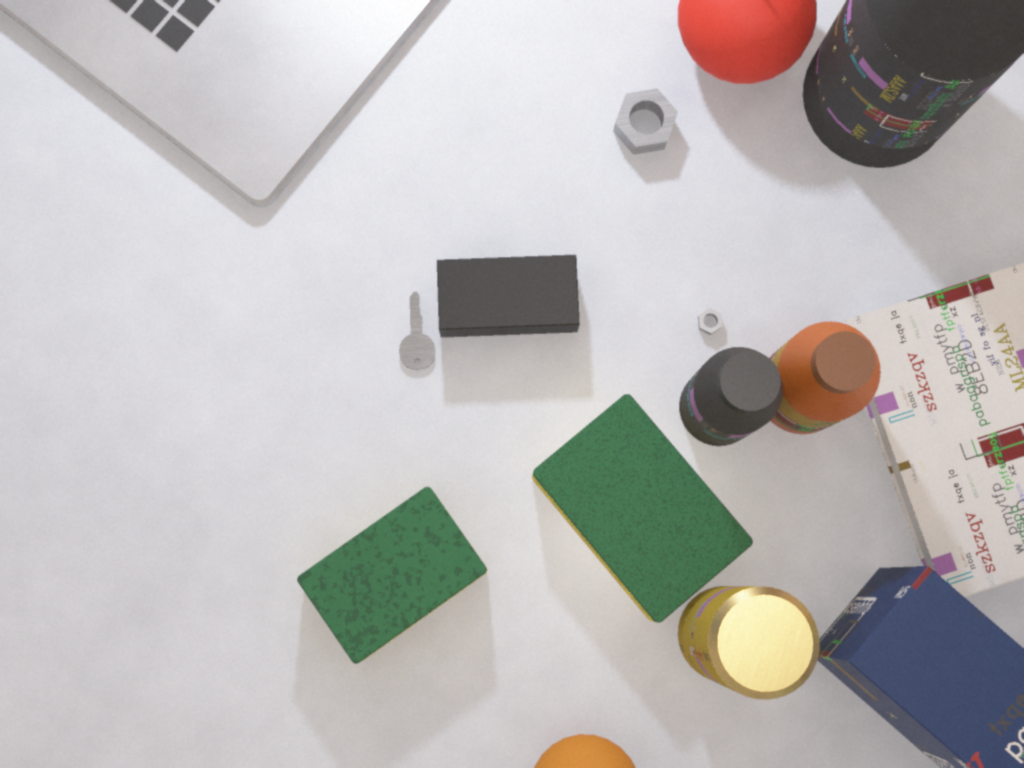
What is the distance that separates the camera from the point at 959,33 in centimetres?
67.2

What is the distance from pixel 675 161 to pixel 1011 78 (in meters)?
0.205

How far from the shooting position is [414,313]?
2.832ft

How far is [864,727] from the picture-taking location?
83.7cm

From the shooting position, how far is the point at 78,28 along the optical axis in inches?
34.44

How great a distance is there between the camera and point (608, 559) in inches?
32.00

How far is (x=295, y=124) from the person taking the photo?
2.848ft

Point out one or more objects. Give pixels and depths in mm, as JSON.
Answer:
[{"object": "bottle", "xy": [731, 396], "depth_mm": 747}, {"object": "key", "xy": [416, 340], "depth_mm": 861}]

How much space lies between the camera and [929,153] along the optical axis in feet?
2.889

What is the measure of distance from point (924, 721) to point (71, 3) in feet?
2.022

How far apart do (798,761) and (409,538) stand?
0.249 m

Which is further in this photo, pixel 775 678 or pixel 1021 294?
pixel 1021 294

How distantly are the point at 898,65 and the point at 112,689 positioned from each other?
53.4cm

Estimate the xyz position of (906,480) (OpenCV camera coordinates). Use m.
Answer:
(0.218, 0.053, 0.834)

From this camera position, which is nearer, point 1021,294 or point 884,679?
point 884,679

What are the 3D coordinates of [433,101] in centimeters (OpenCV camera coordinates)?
(-4.6, -16.6, 88.3)

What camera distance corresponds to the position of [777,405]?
777 millimetres
